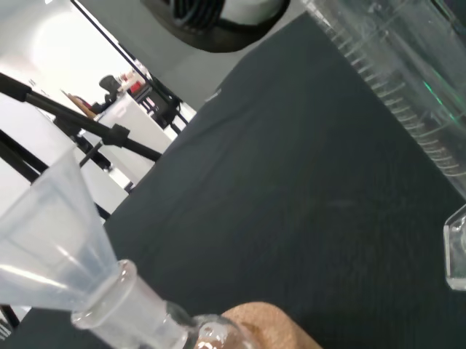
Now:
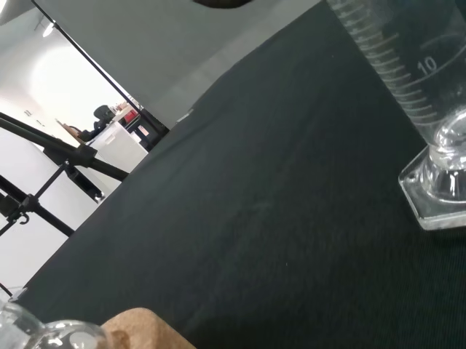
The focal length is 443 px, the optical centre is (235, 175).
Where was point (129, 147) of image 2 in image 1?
[140, 120]
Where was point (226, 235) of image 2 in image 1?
[306, 229]
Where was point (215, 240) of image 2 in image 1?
[294, 233]
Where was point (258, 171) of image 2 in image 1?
[327, 167]
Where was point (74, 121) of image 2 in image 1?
[79, 91]
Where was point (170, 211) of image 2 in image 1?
[227, 198]
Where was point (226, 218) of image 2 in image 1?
[301, 212]
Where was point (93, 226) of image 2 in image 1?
[135, 206]
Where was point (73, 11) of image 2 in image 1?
out of view
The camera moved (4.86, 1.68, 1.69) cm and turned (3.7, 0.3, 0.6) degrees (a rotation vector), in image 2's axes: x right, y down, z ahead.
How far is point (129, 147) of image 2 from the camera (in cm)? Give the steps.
In image 1: (140, 120)
Lens distortion: small
Without the rotation = (140, 120) rotated by (-3.7, -0.3, -0.6) degrees = (138, 150)
Shift in x = 138 - 129 = 9 px, too small to triangulate
Depth by eye ≈ 277.7 cm
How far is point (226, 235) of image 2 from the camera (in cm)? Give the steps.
In image 1: (306, 229)
Lens distortion: small
Without the rotation = (306, 229) rotated by (-3.7, -0.3, -0.6) degrees = (305, 258)
Shift in x = 305 - 226 = 79 px
Pixels from centre = 305 - 235 = 70 px
Depth = (focal length * move right - pixels from centre * move ahead) / shift = (443 * 4.86 - 70 * 1.69) / 79 = (2152.98 - 118.3) / 79 = 2034.68 / 79 = 25.8 cm
